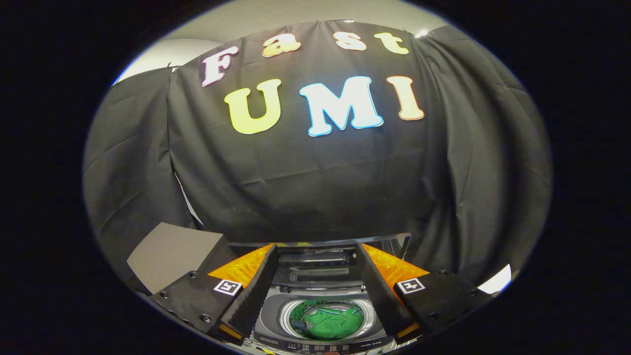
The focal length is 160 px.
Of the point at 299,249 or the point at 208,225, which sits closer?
the point at 299,249

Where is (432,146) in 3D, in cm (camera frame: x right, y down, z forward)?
(58.8, -20.4, 66.1)

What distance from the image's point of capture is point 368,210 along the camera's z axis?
83.5 centimetres

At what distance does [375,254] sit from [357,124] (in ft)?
2.228

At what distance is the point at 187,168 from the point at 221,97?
0.509 meters

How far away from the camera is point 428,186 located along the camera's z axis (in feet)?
2.598

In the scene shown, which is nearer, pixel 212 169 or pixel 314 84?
pixel 314 84

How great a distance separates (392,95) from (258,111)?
0.666m

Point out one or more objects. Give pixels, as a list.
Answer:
- top-loading washing machine (268, 315)
- control panel (320, 346)
- grey box-like block (170, 254)
- green garment (331, 321)
- lid (315, 260)

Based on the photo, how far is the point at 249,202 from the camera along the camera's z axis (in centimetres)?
82.6

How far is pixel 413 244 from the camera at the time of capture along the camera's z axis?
962 mm

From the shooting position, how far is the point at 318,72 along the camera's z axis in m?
0.588

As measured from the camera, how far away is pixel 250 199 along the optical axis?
0.821 meters

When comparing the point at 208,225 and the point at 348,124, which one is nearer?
the point at 348,124

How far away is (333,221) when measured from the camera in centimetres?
85.9

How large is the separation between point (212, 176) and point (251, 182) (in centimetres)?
25.7

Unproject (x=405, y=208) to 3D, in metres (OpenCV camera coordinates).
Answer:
(0.521, 0.197, 0.855)

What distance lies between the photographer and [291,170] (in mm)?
771
